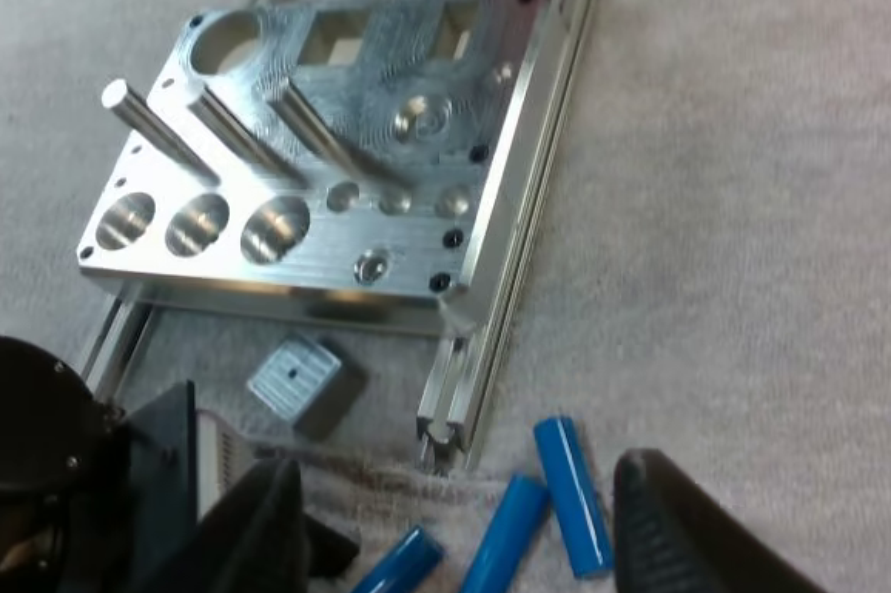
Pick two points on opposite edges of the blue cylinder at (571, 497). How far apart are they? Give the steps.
Real size ~ 1.7 cm
Edges: (554, 502), (594, 491)
Size in the image = sqrt((594 - 554)**2 + (502 - 491)**2) = 41 px
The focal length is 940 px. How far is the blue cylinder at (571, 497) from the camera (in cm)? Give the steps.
Distance from the camera = focal length * real size / size in the image = 940 * 1.7 / 41 = 39.0 cm
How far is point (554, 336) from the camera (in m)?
0.446
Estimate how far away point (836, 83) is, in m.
0.449
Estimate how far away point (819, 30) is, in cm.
46.8
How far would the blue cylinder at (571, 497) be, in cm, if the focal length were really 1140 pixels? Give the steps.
Distance from the camera = focal length * real size / size in the image = 1140 * 1.7 / 41 = 47.3 cm
